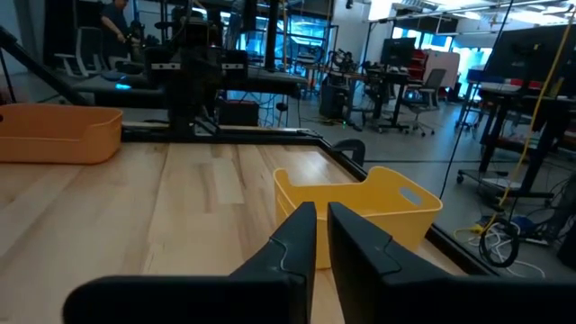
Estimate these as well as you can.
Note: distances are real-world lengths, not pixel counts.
straight-line distance the point at column 153, row 156 to the point at column 274, row 230 = 13.8 in
range to the point at column 153, row 156 = 24.1 in
less depth (the point at column 244, row 256 vs the point at column 256, row 187) = the point at column 244, row 256
the point at column 448, row 197 vs the point at column 274, row 230 nearer camera = the point at column 274, row 230
deeper of the point at column 333, row 226 and the point at column 103, row 80 = the point at column 103, row 80
